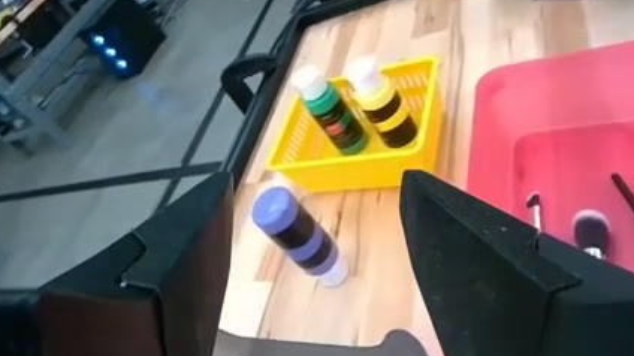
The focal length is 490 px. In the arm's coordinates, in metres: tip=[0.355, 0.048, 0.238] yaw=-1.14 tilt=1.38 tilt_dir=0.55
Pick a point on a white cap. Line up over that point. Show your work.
White cap: pixel (308, 78)
Spot straight below the gripper: below the image
Error right in the image ~ -0.061 m
Error up in the image ~ 0.306 m
Image right, in the arm's axes = (cos(yaw), sin(yaw)) = (cos(-1.14), sin(-1.14)) = (0.418, -0.909)
Image up, in the arm's axes = (-sin(yaw), cos(yaw)) = (0.909, 0.418)
Move = error right * image right + error up * image up = -0.061 * (0.418, -0.909) + 0.306 * (0.909, 0.418) = (0.253, 0.183) m
Target = tip + move = (0.355, 0.048) + (0.253, 0.183) = (0.608, 0.231) m
Distance to move = sqrt(0.253**2 + 0.183**2) = 0.312 m
Already lined up (within 0.02 m)? 0.312 >= 0.02, so no
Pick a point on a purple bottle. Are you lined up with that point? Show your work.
Purple bottle: pixel (284, 220)
Spot straight below the gripper: below the image
Error right in the image ~ -0.098 m
Error up in the image ~ 0.163 m
Image right, in the arm's axes = (cos(yaw), sin(yaw)) = (cos(-1.14), sin(-1.14)) = (0.418, -0.909)
Image up, in the arm's axes = (-sin(yaw), cos(yaw)) = (0.909, 0.418)
Move = error right * image right + error up * image up = -0.098 * (0.418, -0.909) + 0.163 * (0.909, 0.418) = (0.107, 0.157) m
Target = tip + move = (0.355, 0.048) + (0.107, 0.157) = (0.462, 0.205) m
Distance to move = sqrt(0.107**2 + 0.157**2) = 0.190 m
Lined up (within 0.02 m)? 0.190 >= 0.02, so no
